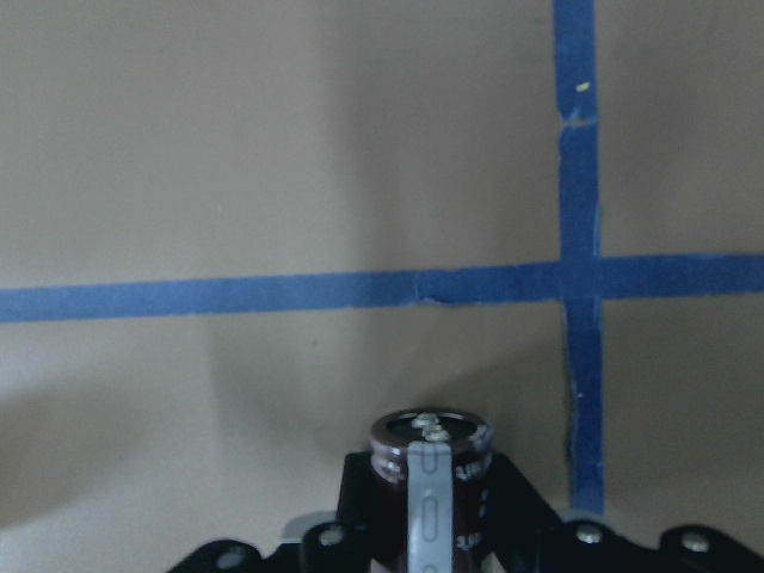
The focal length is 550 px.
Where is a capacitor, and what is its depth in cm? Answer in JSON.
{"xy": [431, 453], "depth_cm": 12.6}
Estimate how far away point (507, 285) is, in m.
0.14
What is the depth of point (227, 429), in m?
0.16
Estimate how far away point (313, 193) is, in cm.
14.8
